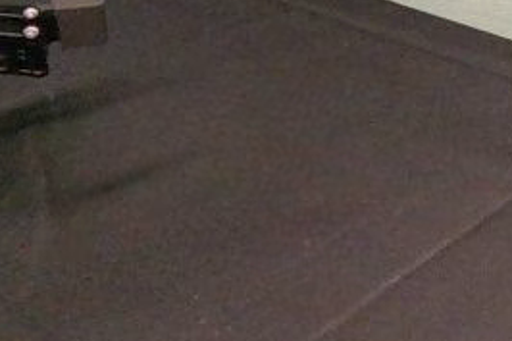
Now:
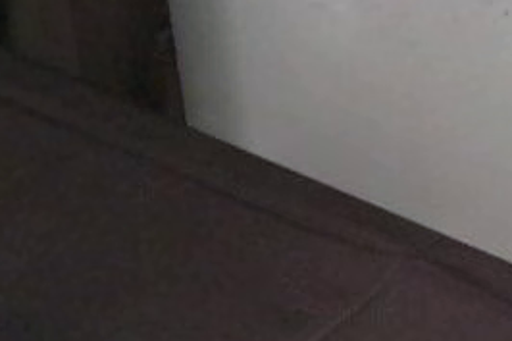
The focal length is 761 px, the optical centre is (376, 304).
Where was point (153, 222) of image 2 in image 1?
[354, 71]
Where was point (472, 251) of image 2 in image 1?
out of view
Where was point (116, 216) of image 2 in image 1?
[315, 66]
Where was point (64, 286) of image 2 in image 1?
[274, 120]
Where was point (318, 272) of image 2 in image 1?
out of view
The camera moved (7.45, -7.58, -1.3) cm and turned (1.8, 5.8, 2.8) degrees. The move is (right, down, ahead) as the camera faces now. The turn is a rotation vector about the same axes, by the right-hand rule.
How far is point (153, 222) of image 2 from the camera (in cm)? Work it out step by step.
Match in image 1: (354, 71)
Lens distortion: small
Corrected for the turn = (354, 71) rotated by (-1.8, -5.8, -2.8) degrees = (266, 98)
Parallax in y = 98 - 222 = -124 px
Pixels from centre = 98 - 304 = -206 px
Depth = (focal length * move down - pixels from centre * move ahead) / parallax = (761 * (-7.58) - (-206) * (-1.3)) / (-124) = (-5768.38 - 267.8) / (-124) = -6036.18 / (-124) = 48.7 cm
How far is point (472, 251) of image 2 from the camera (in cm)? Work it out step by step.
Match in image 1: out of view, so can't triangulate
Depth by eye ~ 45.6 cm
